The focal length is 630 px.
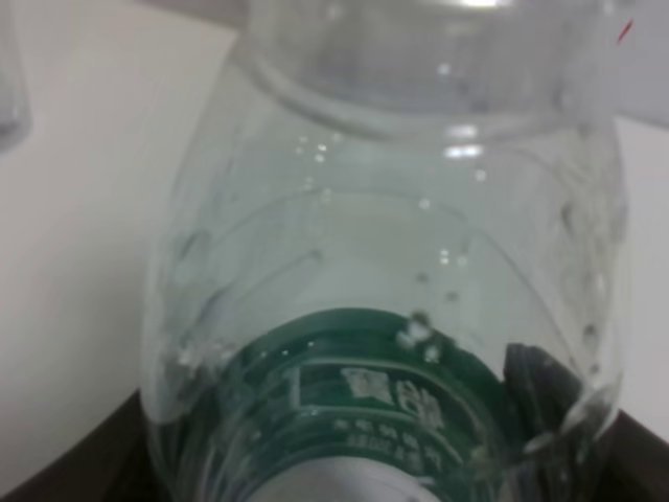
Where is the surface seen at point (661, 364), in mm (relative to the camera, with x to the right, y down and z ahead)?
(122, 41, 237)

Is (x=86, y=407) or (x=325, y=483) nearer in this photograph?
(x=325, y=483)

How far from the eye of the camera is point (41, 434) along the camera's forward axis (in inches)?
7.19

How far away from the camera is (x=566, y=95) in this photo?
0.364 m

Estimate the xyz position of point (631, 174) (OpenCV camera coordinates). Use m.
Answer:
(0.153, -0.042, 0.326)

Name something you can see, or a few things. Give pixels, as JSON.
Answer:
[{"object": "bottle", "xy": [397, 263]}]

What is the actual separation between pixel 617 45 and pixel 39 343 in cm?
31.8

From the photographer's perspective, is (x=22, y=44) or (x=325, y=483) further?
(x=22, y=44)

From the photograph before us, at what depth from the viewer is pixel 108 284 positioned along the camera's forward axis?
0.225 metres

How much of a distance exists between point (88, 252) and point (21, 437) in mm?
75

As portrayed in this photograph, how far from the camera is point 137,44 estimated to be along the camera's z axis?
0.341 meters

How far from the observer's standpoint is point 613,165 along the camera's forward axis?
1.079 ft

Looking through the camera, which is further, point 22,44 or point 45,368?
point 22,44

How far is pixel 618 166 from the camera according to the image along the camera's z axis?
0.328 meters

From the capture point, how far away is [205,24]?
367 mm

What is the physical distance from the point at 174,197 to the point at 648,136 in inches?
10.34

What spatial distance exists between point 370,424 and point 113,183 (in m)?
0.203

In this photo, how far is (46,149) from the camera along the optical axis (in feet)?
0.888
